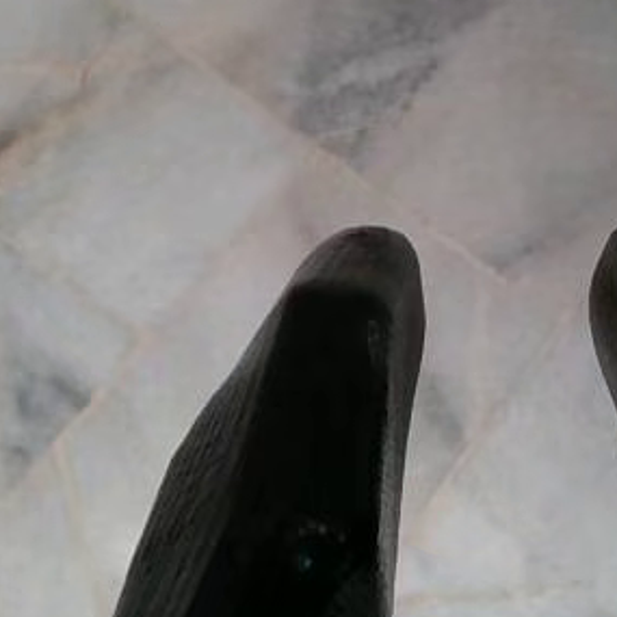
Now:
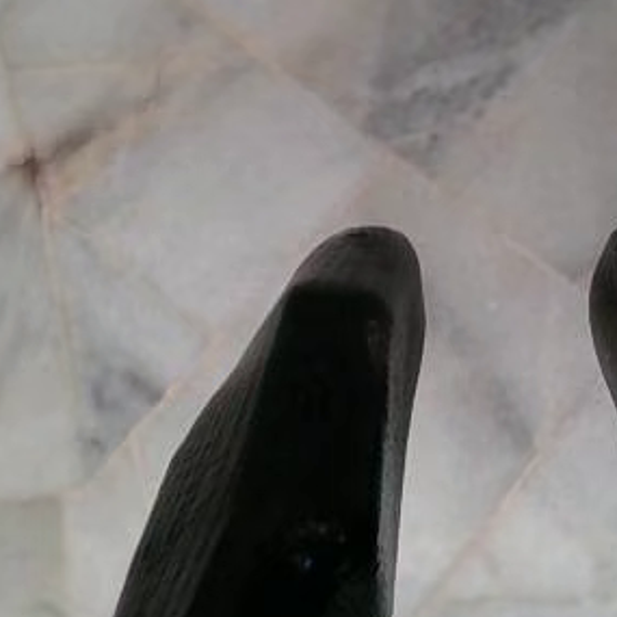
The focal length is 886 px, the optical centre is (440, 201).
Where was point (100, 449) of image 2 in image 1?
[24, 458]
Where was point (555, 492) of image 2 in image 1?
[484, 485]
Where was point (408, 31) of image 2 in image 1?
[334, 27]
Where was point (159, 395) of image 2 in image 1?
[86, 399]
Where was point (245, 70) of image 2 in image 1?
[172, 68]
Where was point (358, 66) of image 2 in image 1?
[285, 62]
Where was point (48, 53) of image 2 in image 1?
out of view
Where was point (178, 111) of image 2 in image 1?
[104, 111]
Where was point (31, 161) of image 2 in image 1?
out of view
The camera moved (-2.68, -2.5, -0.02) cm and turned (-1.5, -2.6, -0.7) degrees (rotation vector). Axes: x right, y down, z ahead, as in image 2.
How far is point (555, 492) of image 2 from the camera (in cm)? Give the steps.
In image 1: (484, 485)
Lens distortion: small
With the camera's turn undone = (484, 485) rotated by (1.5, 2.6, 0.7) degrees = (521, 461)
Shift in x = 521 - 555 = -34 px
Pixels from centre = 521 - 440 = 81 px
Depth = (focal length × move right - pixels from centre × move ahead) / shift = (886 × (-2.68) - 81 × (-0.02)) / (-34) = (-2374.48 - (-1.62)) / (-34) = -2372.86 / (-34) = 69.8 cm
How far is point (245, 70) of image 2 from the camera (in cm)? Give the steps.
In image 1: (172, 68)
Lens distortion: small
With the camera's turn undone = (172, 68) rotated by (1.5, 2.6, 0.7) degrees = (216, 43)
Shift in x = 216 - 245 = -29 px
Pixels from centre = 216 - 440 = -224 px
Depth = (focal length × move right - pixels from centre × move ahead) / shift = (886 × (-2.68) - (-224) × (-0.02)) / (-29) = (-2374.48 - 4.48) / (-29) = -2378.96 / (-29) = 82.0 cm
